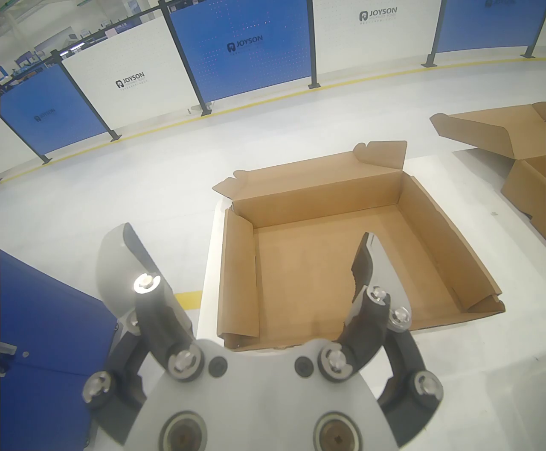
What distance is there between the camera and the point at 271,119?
2216mm

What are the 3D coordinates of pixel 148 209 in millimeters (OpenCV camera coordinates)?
(-991, -144, 1726)

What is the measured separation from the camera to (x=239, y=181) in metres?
0.546

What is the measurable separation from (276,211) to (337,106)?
2.242 m

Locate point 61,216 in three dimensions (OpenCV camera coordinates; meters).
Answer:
(-2.071, -0.097, 1.969)

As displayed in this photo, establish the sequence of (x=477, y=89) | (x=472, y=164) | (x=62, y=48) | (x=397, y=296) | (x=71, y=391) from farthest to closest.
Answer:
(x=62, y=48), (x=477, y=89), (x=71, y=391), (x=472, y=164), (x=397, y=296)

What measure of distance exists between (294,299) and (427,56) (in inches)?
135.02

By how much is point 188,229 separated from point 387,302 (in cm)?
152.7

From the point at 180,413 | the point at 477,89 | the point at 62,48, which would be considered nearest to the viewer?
the point at 180,413

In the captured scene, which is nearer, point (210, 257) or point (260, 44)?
point (210, 257)

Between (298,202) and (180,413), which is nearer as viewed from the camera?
(180,413)

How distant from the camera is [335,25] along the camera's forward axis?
79.18 inches

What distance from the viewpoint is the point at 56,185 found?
2451mm

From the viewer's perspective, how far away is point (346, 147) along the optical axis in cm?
166.0

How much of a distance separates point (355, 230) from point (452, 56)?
3.486 meters

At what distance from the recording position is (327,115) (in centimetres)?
203.3

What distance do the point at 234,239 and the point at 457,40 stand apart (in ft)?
11.583

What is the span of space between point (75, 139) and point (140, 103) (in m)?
1.189

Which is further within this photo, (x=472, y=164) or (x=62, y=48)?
(x=62, y=48)

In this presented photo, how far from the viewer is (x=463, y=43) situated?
6.680 feet

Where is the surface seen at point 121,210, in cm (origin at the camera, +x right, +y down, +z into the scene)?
(-127.6, -13.5, 179.2)

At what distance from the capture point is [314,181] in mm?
401

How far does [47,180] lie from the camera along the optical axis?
2635mm
